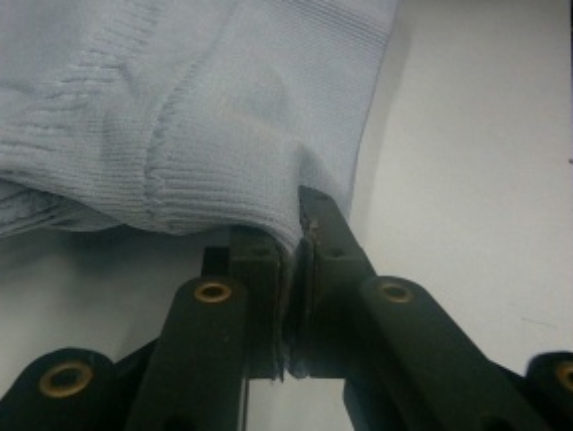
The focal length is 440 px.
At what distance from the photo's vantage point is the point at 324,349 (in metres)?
0.084

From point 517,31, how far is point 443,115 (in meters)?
0.073

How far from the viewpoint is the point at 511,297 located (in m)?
0.160

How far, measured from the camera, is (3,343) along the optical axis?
4.88 inches

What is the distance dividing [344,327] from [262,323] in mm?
15

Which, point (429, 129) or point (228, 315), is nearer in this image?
point (228, 315)

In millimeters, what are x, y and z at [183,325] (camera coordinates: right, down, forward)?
(-16, 17, 65)

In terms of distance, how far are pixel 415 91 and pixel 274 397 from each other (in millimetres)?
138

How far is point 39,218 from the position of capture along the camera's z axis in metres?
0.106

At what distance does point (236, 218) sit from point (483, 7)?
0.669ft

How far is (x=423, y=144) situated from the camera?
0.183 meters

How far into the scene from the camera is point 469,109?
0.195 m

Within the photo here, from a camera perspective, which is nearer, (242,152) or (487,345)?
(242,152)

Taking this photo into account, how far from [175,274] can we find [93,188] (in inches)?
2.34

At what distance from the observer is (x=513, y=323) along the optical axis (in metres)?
0.156

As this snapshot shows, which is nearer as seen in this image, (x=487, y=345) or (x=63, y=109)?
(x=63, y=109)

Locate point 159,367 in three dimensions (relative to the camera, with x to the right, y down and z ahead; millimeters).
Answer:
(-17, 20, 57)

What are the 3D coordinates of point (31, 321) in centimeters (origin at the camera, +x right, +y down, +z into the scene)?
(-8.0, 3.3, 12.8)

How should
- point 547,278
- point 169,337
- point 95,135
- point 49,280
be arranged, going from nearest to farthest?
point 169,337 → point 95,135 → point 49,280 → point 547,278

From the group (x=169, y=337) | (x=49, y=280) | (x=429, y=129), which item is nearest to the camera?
(x=169, y=337)

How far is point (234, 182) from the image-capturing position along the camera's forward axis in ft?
0.293

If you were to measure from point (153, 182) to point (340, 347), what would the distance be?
49mm

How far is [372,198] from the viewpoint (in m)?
0.168
